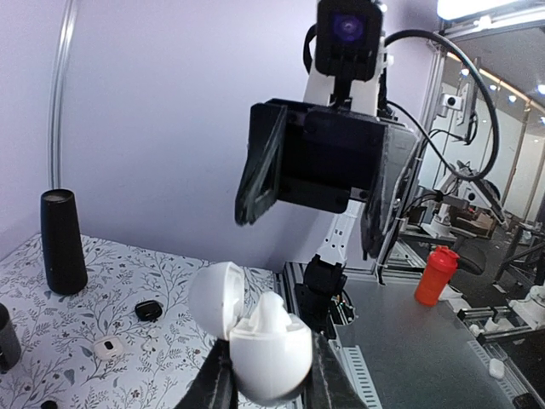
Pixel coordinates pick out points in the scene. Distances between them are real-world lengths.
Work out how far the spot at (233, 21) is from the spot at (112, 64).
~33.7 centimetres
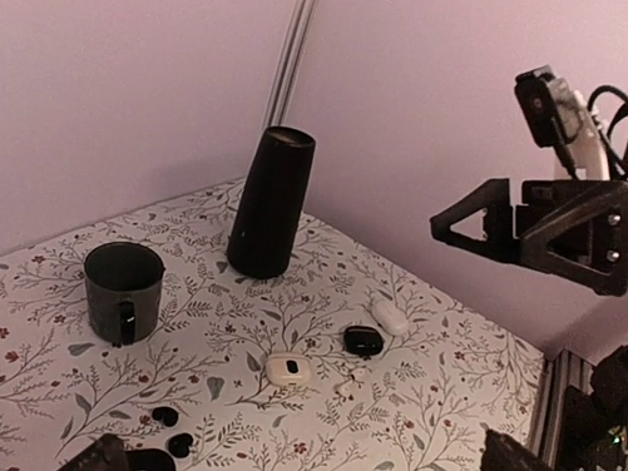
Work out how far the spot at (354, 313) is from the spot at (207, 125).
~42.1 centimetres
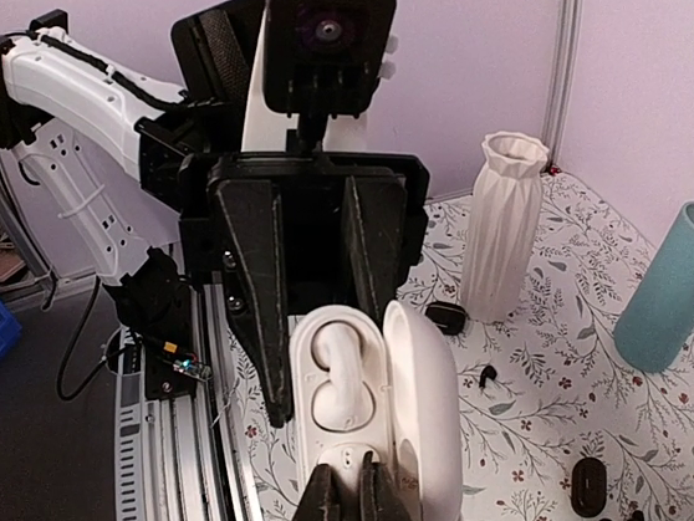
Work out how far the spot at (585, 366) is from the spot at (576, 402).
~5.5 centimetres
